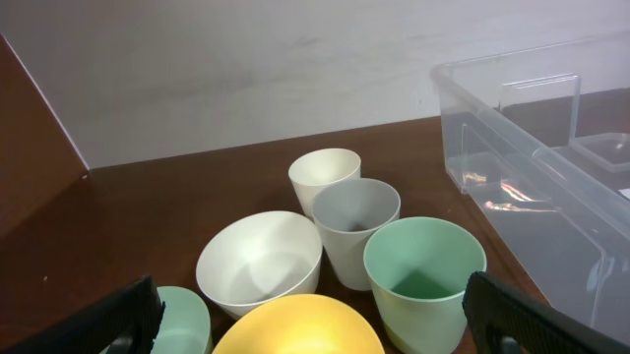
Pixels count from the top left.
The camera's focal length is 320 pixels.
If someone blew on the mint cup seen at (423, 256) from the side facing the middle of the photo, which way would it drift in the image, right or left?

right

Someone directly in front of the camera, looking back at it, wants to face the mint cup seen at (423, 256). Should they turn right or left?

left

